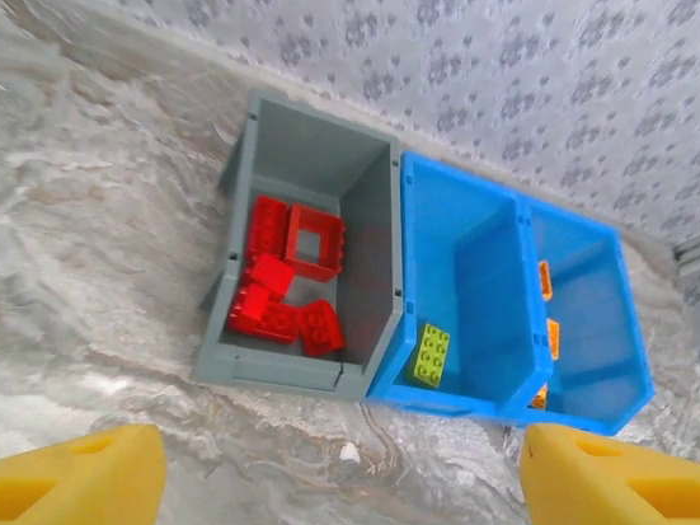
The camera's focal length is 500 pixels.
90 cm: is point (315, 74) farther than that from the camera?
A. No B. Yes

A.

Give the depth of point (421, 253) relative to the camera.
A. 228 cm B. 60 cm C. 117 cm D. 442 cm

B.

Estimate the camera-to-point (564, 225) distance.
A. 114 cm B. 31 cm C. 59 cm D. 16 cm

C.

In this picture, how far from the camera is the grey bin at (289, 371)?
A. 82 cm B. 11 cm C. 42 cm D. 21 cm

C.

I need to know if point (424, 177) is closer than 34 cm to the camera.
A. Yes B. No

B.

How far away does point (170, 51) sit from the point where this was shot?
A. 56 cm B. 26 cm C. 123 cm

A.

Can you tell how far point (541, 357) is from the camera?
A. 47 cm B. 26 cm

A.

